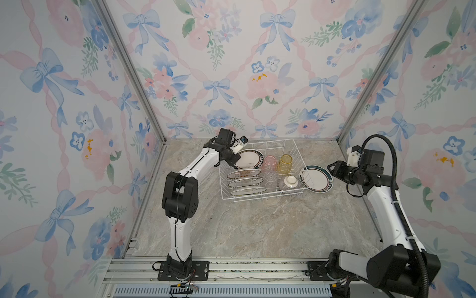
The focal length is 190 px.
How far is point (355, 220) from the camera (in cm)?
89.6
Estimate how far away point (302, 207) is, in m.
0.94
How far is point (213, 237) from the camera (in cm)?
84.2
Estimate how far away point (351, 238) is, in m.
0.84
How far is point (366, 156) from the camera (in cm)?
61.9
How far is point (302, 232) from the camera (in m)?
0.86
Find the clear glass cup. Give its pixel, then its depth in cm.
(230, 211), 92.1 cm
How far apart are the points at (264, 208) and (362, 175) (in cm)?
48.2
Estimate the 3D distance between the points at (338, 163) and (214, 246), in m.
0.63
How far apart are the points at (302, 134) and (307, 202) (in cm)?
49.4
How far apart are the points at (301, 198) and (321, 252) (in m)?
0.26
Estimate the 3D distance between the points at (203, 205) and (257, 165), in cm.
35.7
